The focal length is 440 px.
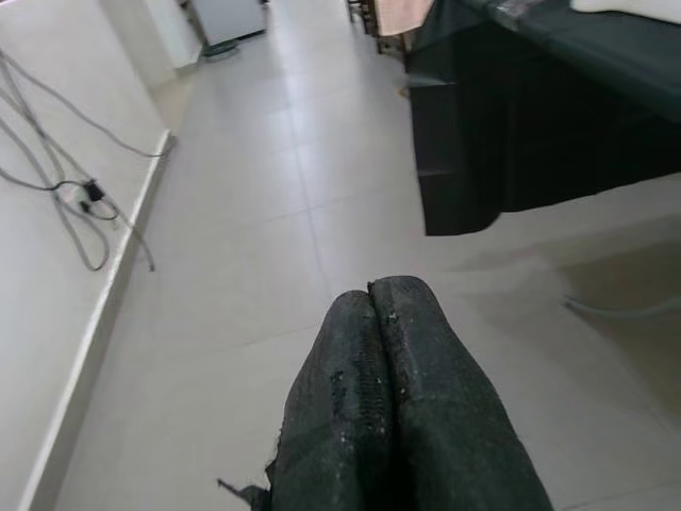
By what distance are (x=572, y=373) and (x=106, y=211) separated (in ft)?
4.584

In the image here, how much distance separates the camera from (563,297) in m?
0.950

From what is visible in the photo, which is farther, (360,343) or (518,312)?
(518,312)

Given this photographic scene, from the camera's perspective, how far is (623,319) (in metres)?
0.888

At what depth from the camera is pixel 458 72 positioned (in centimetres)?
68.4

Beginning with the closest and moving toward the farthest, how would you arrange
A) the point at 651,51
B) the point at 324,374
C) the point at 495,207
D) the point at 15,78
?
the point at 324,374 < the point at 651,51 < the point at 495,207 < the point at 15,78

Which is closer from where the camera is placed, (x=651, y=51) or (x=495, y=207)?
(x=651, y=51)

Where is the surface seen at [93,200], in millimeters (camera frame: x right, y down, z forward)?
(-790, -166, 1331)

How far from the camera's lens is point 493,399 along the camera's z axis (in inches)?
2.47

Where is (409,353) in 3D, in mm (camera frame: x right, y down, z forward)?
(10, 16, 68)

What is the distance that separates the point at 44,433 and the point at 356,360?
116.9 centimetres

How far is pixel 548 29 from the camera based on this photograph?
1.359ft

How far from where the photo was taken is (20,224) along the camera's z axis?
1026 millimetres

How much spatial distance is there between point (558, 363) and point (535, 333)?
7.4 cm

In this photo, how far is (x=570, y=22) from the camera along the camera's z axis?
40.9 cm

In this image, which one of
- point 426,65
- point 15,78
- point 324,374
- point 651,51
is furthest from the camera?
point 15,78

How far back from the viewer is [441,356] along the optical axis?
6.7 centimetres

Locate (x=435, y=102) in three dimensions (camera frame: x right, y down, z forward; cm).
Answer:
(14.9, -25.5, 72.8)

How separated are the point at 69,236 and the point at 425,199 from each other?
983mm

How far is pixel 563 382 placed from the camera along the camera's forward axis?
0.836 metres

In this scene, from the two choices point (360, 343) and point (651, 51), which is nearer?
point (360, 343)

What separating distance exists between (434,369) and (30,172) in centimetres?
134.5

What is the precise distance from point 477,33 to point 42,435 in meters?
1.166
